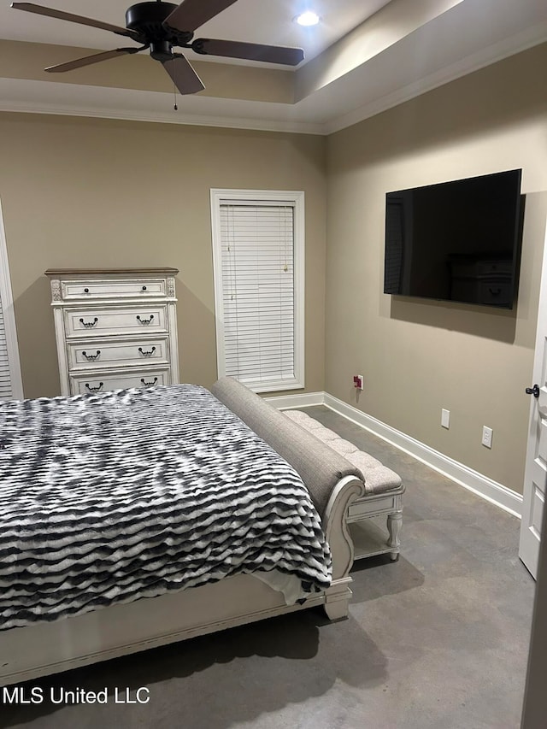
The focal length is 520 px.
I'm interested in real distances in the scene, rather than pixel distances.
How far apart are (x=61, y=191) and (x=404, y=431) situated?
332 centimetres

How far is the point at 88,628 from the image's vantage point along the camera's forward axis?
1.81 m

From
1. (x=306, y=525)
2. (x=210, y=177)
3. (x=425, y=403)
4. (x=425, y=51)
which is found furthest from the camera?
(x=210, y=177)

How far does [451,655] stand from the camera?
2006mm

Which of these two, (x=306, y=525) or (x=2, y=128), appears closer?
(x=306, y=525)

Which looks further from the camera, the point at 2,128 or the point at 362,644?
the point at 2,128

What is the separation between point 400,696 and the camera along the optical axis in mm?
1818

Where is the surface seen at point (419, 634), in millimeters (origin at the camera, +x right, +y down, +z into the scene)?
(598, 1108, 2117)

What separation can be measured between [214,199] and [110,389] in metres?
1.92

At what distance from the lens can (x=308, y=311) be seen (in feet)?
16.8

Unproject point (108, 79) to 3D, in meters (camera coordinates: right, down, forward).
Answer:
(-1.13, -1.95, 3.54)

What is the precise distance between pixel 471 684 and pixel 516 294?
197 cm

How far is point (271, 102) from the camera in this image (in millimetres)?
4004

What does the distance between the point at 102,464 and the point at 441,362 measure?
2398 millimetres

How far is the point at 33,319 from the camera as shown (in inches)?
165

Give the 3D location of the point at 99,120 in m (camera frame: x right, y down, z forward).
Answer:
(-1.39, -1.94, 4.12)

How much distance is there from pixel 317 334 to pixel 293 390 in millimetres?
612

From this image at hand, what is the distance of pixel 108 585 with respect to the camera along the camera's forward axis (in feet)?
5.73

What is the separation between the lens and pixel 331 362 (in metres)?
5.15

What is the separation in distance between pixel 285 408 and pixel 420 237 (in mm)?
2327

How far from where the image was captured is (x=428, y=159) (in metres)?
3.54

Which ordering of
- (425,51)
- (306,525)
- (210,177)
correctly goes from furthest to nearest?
1. (210,177)
2. (425,51)
3. (306,525)

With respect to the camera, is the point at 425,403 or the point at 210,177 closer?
the point at 425,403
